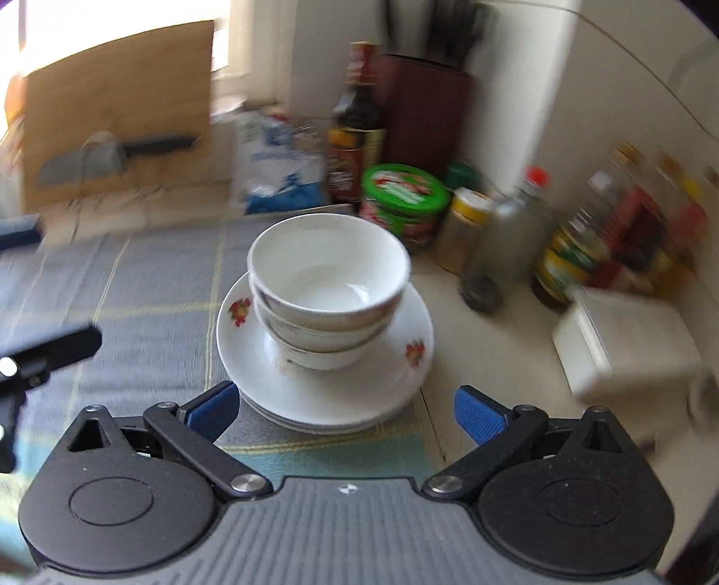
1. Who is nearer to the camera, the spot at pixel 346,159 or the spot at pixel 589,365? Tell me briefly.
It's the spot at pixel 589,365.
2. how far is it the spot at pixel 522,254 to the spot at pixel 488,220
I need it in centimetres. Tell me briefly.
Looks like 5.1 cm.
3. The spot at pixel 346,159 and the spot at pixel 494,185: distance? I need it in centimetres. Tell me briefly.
Best guess: 20.0 cm.
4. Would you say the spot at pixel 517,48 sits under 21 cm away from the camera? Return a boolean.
False
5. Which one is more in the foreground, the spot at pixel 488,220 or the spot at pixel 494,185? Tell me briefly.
Going with the spot at pixel 488,220.
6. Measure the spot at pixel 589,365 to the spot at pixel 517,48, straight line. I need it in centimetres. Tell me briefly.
Roughly 37.1 cm in a straight line.
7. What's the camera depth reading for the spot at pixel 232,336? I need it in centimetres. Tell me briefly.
The depth is 27.0 cm.
